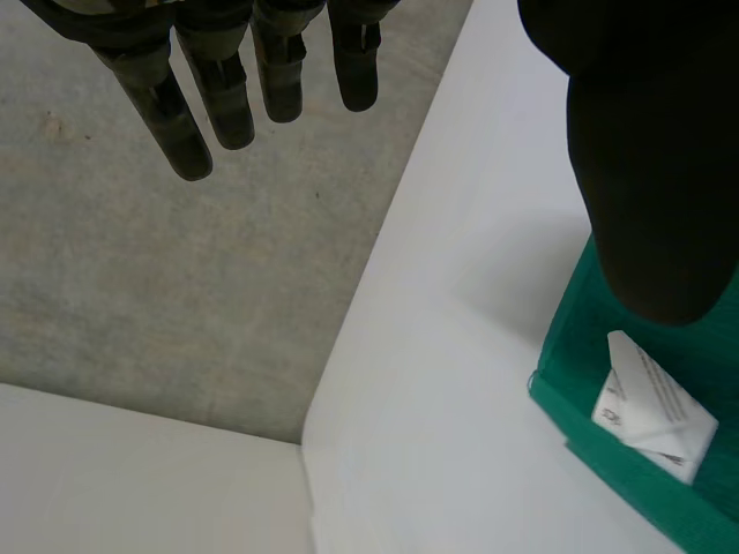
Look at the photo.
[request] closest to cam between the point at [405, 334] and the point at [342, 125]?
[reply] The point at [405, 334]
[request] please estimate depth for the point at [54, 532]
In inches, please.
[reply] 15.6 in
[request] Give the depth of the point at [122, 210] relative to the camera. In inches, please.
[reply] 21.7 in
